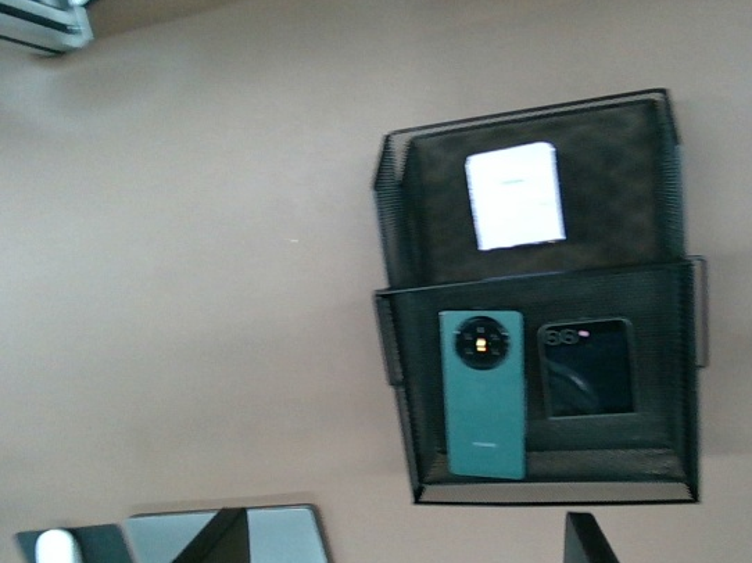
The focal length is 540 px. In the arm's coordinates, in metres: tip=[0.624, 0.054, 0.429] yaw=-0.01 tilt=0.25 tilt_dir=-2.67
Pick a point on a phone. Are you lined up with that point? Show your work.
Phone: at (482, 341)
Spot straight below the gripper: (508, 321)
Gap right in the picture: about -0.023 m
Gap up in the picture: about -0.018 m
Picture right, in the arm's axes = (cos(yaw), sin(yaw)) = (cos(-0.01), sin(-0.01)) = (1.000, -0.010)
Picture up, in the arm's axes = (-sin(yaw), cos(yaw)) = (0.010, 1.000)
Move = gap right * picture right + gap up * picture up = -0.023 * (1.000, -0.010) + (-0.018) * (0.010, 1.000) = (-0.023, -0.018) m
Goal = tip + move = (0.624, 0.054) + (-0.023, -0.018) = (0.601, 0.036) m
Length of the move = sqrt((-0.023)^2 + (-0.018)^2) = 0.029 m
Lined up (within 0.02 m)? 0.029 >= 0.02, so no
